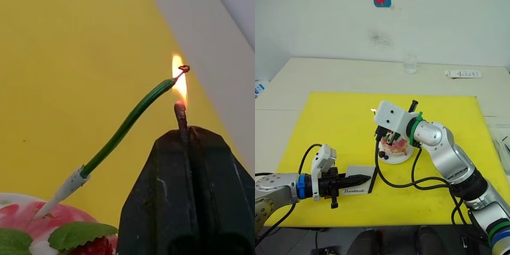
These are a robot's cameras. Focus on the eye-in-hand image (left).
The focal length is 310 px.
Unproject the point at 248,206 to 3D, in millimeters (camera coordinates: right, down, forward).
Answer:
(25, 16, 63)

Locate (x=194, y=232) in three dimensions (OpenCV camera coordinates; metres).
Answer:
(0.013, 0.020, 0.061)

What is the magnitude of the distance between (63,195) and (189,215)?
71 mm

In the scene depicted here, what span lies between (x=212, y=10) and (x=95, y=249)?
0.596m

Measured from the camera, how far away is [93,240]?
114mm

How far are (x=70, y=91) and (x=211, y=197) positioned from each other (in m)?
0.215

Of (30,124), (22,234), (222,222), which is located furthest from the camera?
(30,124)

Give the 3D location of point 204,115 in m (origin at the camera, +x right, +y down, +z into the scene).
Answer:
(0.091, -0.014, 0.359)

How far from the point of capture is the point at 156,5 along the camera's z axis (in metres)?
0.447

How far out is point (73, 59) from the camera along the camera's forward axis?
0.287 m

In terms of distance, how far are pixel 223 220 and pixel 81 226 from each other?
7.2 centimetres

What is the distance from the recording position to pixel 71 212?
0.135m

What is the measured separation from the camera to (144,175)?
0.244 feet

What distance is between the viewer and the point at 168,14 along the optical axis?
1.552 ft

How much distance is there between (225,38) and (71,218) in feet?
1.711

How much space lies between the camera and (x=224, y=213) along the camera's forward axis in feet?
0.203

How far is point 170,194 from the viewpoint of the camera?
6.6cm

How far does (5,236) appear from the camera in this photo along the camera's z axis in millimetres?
112

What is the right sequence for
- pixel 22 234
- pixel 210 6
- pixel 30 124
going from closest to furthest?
pixel 22 234, pixel 30 124, pixel 210 6

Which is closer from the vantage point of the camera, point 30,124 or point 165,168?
point 165,168

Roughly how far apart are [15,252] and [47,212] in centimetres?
2.4

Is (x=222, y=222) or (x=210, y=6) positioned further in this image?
(x=210, y=6)
